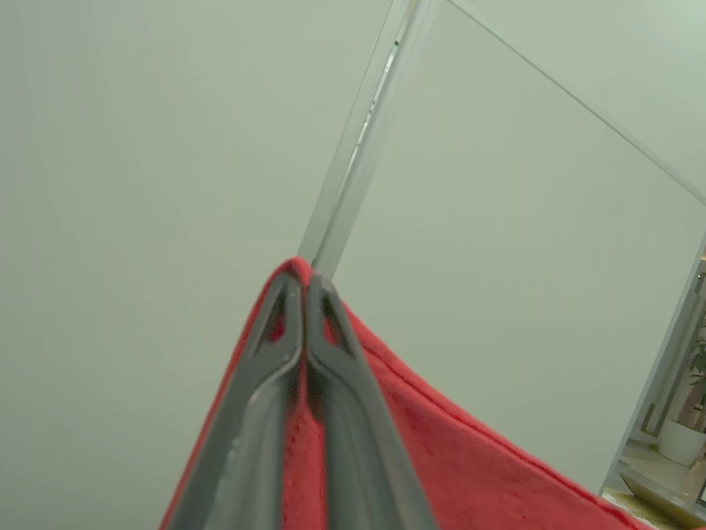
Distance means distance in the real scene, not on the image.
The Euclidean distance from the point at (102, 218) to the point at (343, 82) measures 324 mm.
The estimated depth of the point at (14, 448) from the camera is 431 mm.
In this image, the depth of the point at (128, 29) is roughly 419 mm.
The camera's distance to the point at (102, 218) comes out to 437 mm.
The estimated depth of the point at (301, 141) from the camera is 536 mm.
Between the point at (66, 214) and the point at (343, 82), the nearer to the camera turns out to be the point at (66, 214).
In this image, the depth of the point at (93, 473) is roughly 481 mm.
